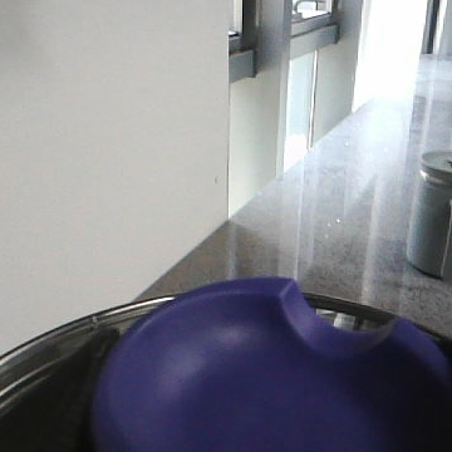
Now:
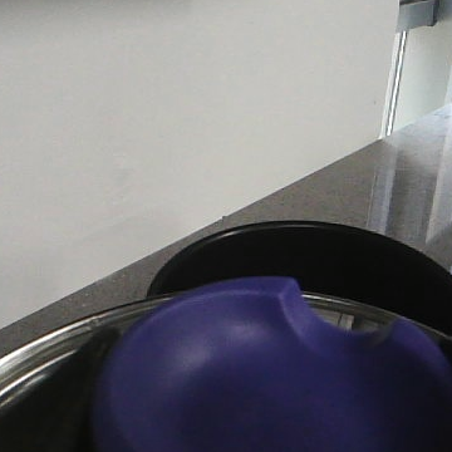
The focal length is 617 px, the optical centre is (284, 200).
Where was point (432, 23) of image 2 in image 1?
[253, 75]
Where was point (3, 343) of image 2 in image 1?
out of view
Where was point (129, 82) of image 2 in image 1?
out of view
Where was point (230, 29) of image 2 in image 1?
[14, 127]
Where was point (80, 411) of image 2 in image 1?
on the gripper
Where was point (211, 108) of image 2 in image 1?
out of view
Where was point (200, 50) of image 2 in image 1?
out of view
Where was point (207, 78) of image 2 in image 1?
out of view
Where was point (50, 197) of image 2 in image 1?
out of view
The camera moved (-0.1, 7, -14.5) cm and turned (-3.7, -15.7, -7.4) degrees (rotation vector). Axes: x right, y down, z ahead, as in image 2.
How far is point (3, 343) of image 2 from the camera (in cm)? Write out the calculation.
In image 1: out of view, so can't triangulate
Depth ≈ 46.7 cm
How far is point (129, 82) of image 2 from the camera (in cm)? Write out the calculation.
In image 1: out of view, so can't triangulate
Depth ≈ 50.3 cm
